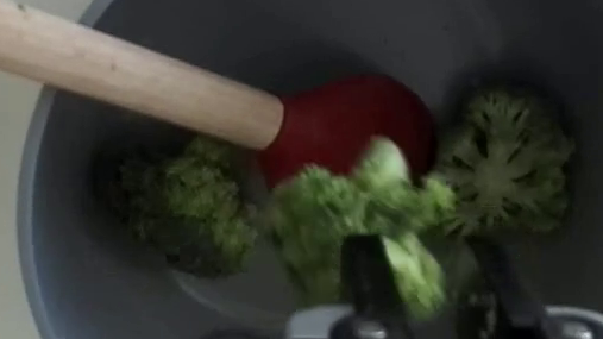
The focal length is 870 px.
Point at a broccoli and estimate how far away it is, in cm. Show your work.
Location: (507, 151)
Edges: (503, 89), (503, 231)
Size in pixels = 231 − 89 = 142 px
Physical size ≈ 5.6 cm
Distance = focal length × physical size ÷ size in pixels = 870 × 5.6 ÷ 142 = 34.3 cm
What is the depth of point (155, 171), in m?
0.306
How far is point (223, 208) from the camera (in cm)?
31.1
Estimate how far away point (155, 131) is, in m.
0.325
